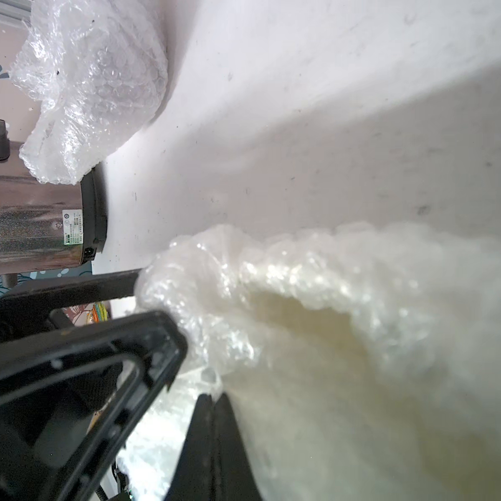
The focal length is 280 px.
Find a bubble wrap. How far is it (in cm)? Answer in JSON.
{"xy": [90, 63], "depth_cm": 18.2}
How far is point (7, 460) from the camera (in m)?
0.079
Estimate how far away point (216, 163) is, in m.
0.191
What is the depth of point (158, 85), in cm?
22.2
